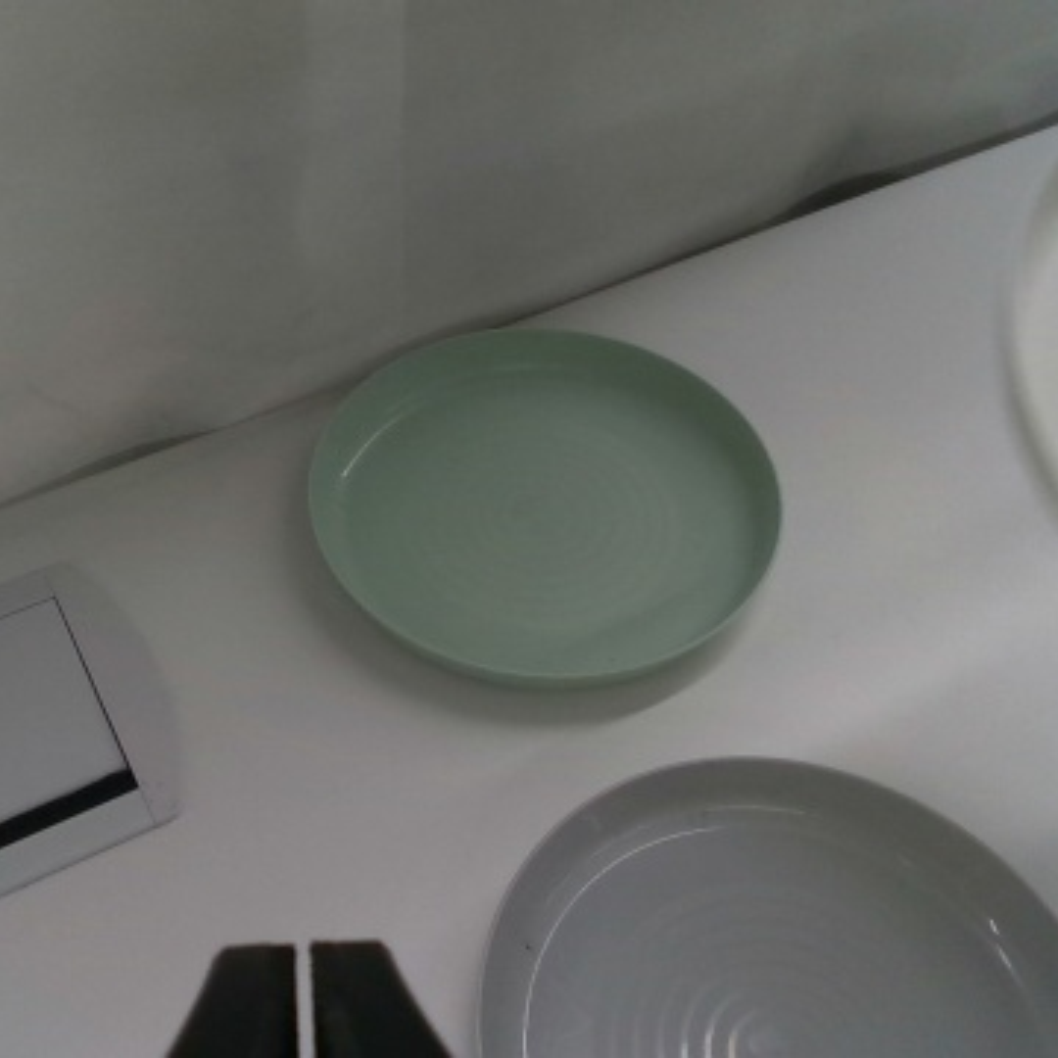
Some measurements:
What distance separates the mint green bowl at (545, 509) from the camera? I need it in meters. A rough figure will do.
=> Approximately 0.55 m
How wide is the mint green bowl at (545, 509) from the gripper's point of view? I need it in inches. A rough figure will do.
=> Approximately 7 in
